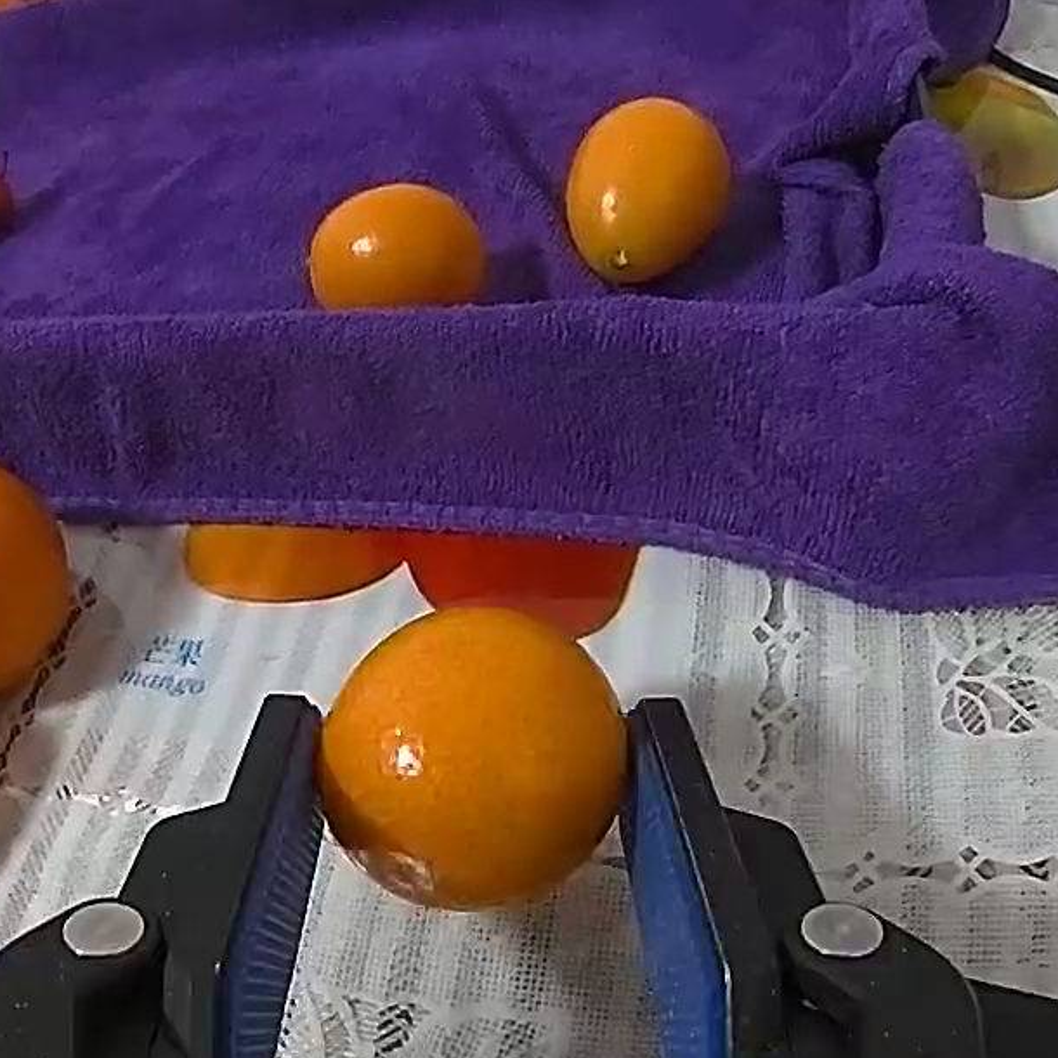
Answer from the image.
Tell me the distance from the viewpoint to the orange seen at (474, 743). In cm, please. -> Maybe 10.5 cm.
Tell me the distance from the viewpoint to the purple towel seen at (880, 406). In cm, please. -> Maybe 14.1 cm.
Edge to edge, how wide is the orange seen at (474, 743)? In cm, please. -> Approximately 3.2 cm.
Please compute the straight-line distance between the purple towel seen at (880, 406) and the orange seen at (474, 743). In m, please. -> About 0.076 m apart.
